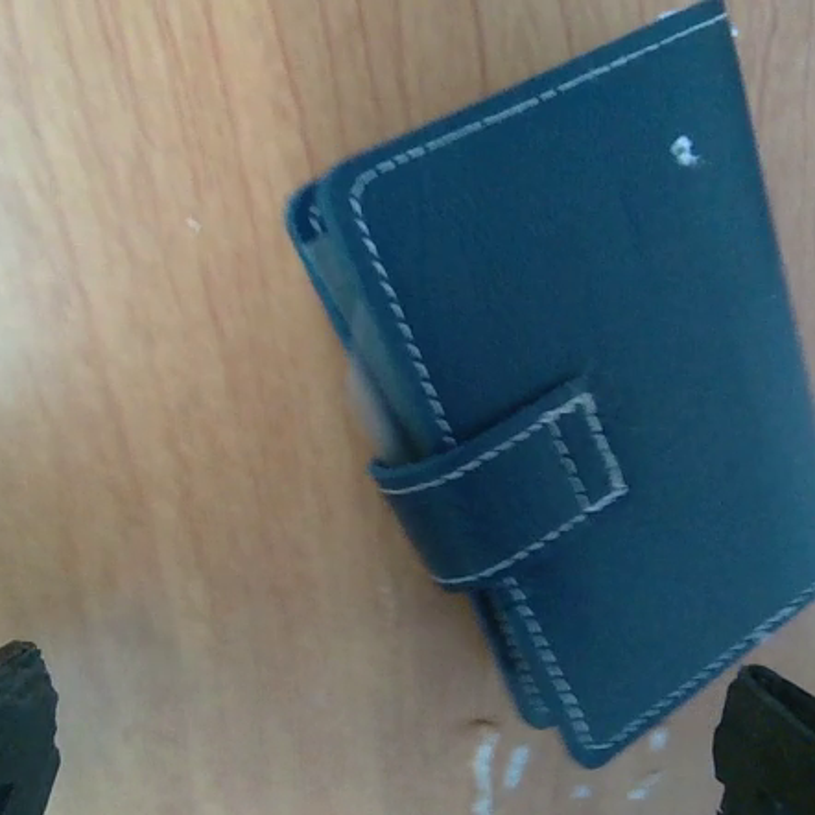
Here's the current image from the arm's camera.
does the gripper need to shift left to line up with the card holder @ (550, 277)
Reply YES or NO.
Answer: NO
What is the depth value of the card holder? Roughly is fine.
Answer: 4 inches
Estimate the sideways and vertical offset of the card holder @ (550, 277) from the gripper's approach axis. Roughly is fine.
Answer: right: 1 inch, up: 2 inches
